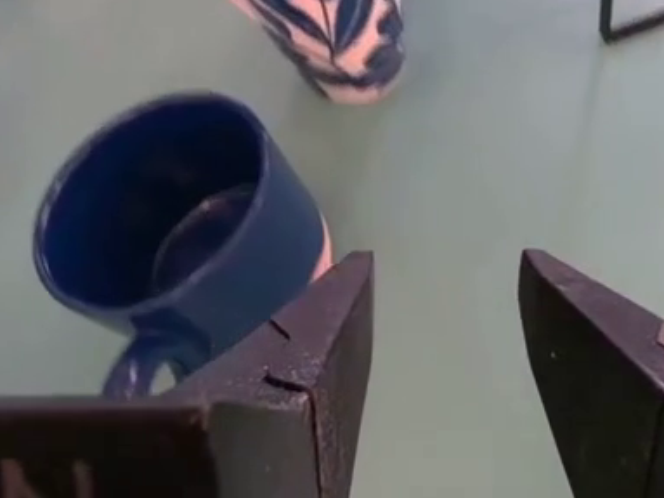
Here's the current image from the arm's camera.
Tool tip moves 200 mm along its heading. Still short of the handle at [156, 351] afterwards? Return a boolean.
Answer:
false
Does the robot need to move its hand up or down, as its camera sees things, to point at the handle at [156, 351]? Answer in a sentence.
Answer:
Pointing the TCP at the handle at [156, 351] means moving it in the image down.
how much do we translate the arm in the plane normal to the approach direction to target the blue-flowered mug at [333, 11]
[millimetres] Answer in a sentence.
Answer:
The gripper is lined up with the blue-flowered mug at [333, 11] once it moves 48 mm to the left and 41 mm up.
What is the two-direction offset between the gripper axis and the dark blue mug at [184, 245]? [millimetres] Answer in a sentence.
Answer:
Move the gripper 131 mm to the left and 78 mm down.
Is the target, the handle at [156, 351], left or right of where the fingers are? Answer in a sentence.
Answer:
Relative to my fingers, the handle at [156, 351] is on my left.
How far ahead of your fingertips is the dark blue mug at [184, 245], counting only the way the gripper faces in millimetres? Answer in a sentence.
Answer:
For the fingertips to be even with the dark blue mug at [184, 245], the arm must advance 175 mm.
